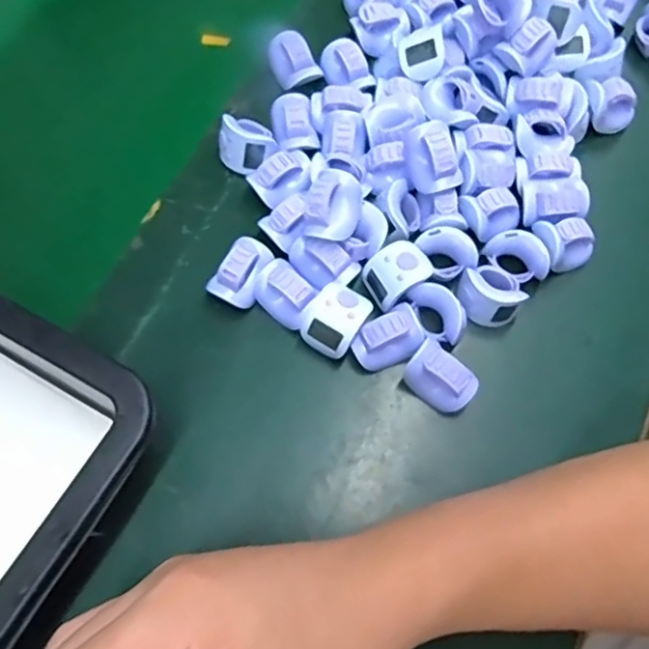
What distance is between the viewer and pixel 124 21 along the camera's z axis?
729 millimetres

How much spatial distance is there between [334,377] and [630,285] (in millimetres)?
201

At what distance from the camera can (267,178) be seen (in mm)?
387

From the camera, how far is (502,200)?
15.16 inches

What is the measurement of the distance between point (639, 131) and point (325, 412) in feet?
0.981

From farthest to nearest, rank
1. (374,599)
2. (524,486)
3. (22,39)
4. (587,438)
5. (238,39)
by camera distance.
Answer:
(238,39) > (22,39) > (587,438) > (524,486) > (374,599)

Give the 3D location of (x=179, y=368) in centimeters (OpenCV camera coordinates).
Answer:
(-8.8, 2.6, 37.3)

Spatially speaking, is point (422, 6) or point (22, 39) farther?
point (22, 39)

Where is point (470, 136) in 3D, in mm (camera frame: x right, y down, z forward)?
(96, -124, 399)

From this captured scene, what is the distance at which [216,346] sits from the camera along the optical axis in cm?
37.7

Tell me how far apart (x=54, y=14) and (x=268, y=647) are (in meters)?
0.716

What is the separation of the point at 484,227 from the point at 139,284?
0.719ft

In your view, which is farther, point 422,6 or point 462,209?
point 422,6

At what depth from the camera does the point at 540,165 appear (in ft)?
1.273

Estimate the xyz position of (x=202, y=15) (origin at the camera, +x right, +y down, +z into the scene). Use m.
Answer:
(-0.153, -0.391, 0.773)

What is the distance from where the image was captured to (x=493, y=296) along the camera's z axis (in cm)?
35.7

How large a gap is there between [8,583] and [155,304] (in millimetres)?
176

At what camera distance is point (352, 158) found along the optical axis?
1.286 feet

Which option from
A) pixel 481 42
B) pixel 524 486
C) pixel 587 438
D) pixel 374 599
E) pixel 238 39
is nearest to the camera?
pixel 374 599

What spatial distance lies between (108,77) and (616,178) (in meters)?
0.593

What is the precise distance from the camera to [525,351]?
1.263 ft

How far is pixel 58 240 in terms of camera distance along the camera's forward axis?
73.8cm

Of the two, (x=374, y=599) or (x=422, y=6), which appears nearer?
(x=374, y=599)
